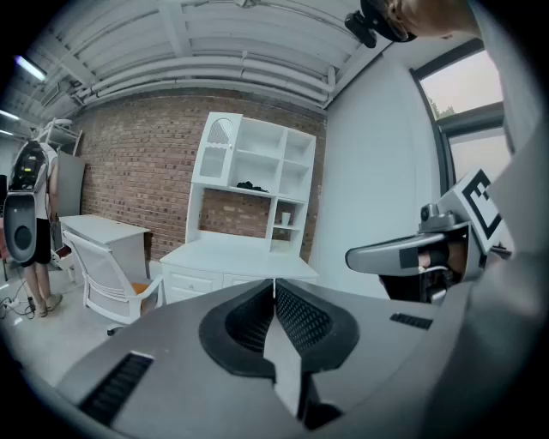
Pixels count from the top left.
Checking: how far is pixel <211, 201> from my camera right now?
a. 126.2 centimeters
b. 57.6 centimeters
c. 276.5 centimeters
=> a. 126.2 centimeters
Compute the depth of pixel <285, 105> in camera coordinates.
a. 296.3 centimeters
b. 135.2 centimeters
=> b. 135.2 centimeters
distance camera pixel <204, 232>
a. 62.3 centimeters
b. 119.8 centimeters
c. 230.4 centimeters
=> b. 119.8 centimeters
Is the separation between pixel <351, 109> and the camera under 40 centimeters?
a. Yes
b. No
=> b. No
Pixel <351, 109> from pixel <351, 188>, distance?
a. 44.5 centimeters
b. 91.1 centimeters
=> b. 91.1 centimeters
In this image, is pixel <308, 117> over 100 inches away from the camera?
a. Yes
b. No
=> b. No
